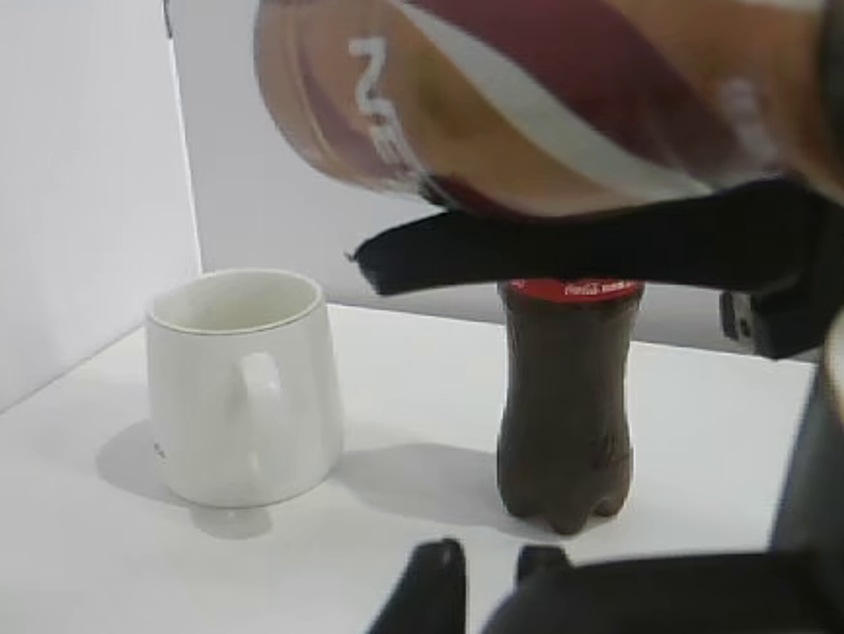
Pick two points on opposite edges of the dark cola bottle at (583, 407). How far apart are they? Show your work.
Actual size ≈ 5.4 cm
Opposite edges: (506, 406), (627, 409)
Size in pixels = √((627 - 506)² + (409 - 406)²) = 121 px
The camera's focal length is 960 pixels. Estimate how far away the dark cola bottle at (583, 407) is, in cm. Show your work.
Depth = focal length · actual size / size in pixels = 960 · 5.4 / 121 = 42.8 cm
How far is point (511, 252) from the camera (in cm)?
16.9
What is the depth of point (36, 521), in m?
0.440
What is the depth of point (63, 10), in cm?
55.6
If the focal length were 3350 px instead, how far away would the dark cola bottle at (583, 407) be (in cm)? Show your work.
Depth = focal length · actual size / size in pixels = 3350 · 5.4 / 121 = 149.5 cm
